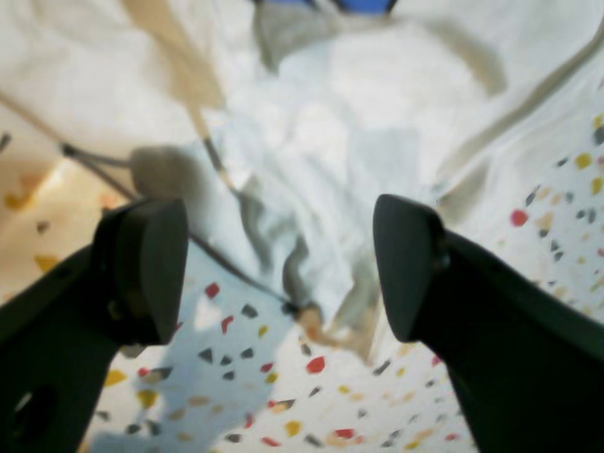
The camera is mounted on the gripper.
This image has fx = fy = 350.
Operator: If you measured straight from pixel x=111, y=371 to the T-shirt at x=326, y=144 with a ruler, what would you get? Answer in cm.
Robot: ~17.2 cm
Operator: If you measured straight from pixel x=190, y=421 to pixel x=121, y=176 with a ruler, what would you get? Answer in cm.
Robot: ~15.5 cm
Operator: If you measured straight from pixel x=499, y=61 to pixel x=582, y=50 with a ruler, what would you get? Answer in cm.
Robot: ~6.0 cm
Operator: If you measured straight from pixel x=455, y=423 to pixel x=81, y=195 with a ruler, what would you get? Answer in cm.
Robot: ~31.0 cm
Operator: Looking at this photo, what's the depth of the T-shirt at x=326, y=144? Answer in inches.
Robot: ~7.4 in
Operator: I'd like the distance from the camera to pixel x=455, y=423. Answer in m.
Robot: ~0.283 m
